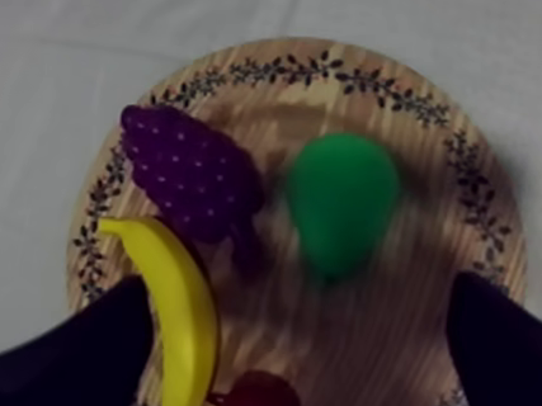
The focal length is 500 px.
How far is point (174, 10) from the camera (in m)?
0.358
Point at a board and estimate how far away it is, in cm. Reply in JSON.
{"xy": [386, 335], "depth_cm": 28.6}
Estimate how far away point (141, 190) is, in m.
0.320
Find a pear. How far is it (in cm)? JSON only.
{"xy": [339, 201], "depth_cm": 25.6}
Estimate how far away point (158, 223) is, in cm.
30.6
